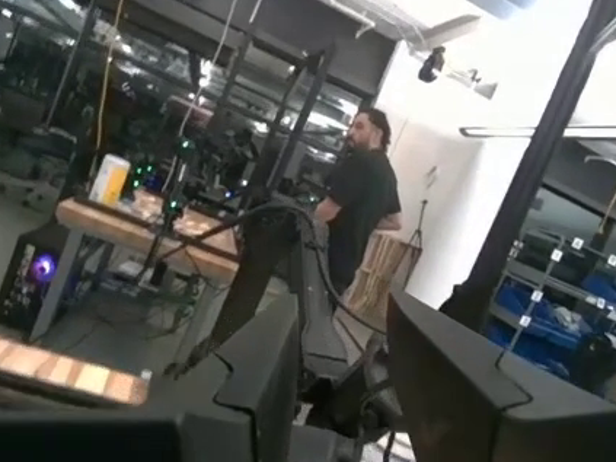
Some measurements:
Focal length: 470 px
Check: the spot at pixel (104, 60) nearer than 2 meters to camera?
no

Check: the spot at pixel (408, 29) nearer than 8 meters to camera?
yes

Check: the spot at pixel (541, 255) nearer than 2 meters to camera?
no

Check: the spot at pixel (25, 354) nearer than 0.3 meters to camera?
no

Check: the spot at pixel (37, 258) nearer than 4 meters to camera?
yes

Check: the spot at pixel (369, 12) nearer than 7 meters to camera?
yes

